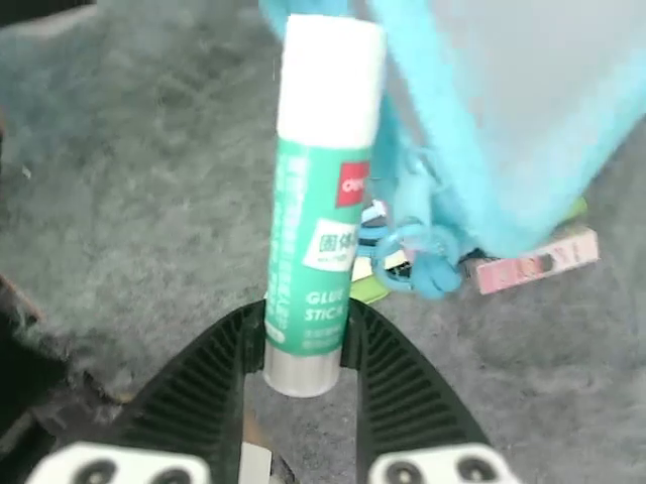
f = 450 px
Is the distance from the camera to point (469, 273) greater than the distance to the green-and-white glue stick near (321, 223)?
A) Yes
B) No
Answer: A)
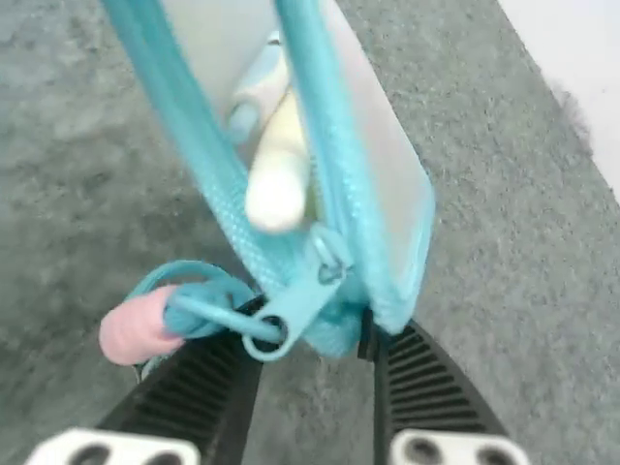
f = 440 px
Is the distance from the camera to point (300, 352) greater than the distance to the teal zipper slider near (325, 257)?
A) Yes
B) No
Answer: A)
